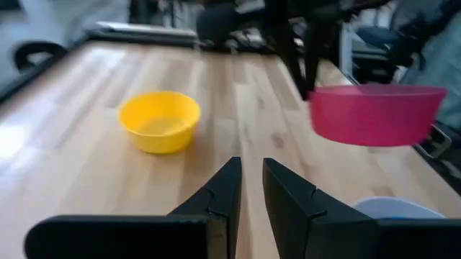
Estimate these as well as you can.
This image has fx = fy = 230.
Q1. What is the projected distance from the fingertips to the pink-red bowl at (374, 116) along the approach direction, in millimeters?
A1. ~83 millimeters

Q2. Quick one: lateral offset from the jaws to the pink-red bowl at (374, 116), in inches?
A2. 4.1 inches to the right

